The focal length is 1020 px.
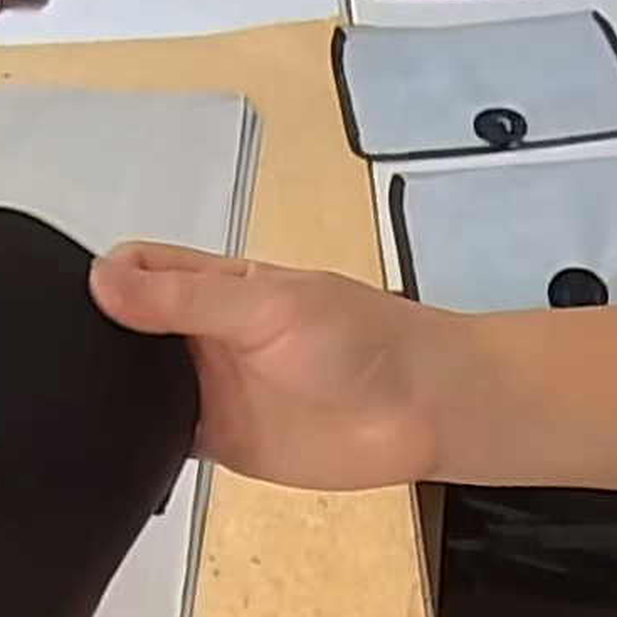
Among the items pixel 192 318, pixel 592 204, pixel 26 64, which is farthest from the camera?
pixel 26 64

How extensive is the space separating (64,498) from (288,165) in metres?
0.47

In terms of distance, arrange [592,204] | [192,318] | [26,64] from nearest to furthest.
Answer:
[192,318], [592,204], [26,64]

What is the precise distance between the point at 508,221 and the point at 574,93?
0.14 m

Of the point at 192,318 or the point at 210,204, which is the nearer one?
the point at 192,318

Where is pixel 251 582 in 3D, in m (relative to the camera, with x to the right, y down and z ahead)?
(-0.031, 0.149, 0.557)

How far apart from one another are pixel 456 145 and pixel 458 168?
22mm

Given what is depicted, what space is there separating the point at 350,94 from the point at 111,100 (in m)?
0.17

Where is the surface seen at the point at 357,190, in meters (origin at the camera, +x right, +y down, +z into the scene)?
(0.033, -0.080, 0.697)

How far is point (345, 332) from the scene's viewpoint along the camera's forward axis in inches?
11.55

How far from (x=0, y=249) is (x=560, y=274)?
1.491ft

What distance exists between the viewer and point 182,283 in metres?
0.29

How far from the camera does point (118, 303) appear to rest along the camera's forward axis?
11.25 inches

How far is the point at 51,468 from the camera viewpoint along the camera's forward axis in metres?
0.29

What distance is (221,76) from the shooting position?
0.78 meters

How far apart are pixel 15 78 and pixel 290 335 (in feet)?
1.88

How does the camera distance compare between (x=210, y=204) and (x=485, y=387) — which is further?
(x=210, y=204)

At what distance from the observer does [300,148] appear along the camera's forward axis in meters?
0.73

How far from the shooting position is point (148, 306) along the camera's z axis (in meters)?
0.29

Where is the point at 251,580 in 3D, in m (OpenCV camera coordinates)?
(-0.031, 0.149, 0.558)

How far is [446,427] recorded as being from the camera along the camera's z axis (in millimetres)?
309

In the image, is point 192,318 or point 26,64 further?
point 26,64

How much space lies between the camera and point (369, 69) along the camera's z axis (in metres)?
0.78
